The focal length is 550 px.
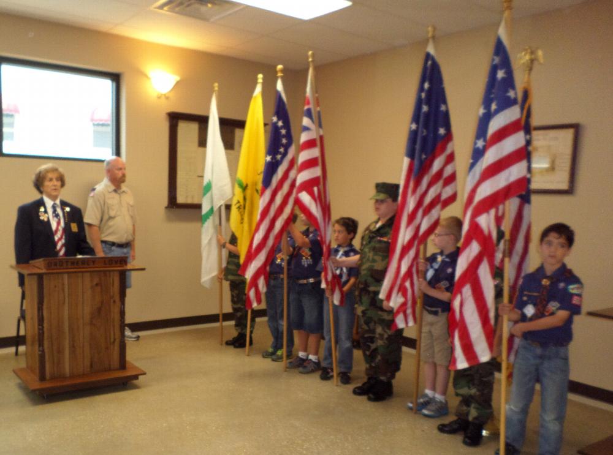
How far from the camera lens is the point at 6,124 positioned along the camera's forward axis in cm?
472

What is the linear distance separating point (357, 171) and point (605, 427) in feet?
10.6

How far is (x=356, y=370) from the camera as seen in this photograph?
436 cm

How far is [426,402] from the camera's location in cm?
346

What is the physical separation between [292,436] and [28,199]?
3.22m

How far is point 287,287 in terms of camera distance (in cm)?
438

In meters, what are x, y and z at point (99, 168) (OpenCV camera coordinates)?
(-1.95, -0.56, 5.14)

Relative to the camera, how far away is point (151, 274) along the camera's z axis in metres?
5.47

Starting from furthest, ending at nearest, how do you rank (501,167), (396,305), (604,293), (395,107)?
(395,107), (604,293), (396,305), (501,167)

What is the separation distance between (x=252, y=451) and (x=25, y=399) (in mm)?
1676

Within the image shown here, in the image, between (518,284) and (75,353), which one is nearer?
(518,284)

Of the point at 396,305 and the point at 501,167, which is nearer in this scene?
the point at 501,167

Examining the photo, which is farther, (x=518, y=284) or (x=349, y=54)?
(x=349, y=54)

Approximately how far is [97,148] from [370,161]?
2.66m

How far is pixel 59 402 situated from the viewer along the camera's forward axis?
11.5 feet

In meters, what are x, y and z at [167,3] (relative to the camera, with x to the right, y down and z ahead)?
(-1.08, -1.73, 4.21)

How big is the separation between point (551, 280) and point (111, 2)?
3708mm

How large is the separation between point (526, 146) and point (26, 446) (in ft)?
10.2

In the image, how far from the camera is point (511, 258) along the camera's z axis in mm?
2977

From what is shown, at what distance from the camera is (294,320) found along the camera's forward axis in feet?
14.3

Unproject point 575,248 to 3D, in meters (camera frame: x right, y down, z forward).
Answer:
(1.94, 0.15, 3.94)

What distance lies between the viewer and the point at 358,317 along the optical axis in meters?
3.77

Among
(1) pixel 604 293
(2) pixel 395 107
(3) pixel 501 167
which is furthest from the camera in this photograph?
(2) pixel 395 107
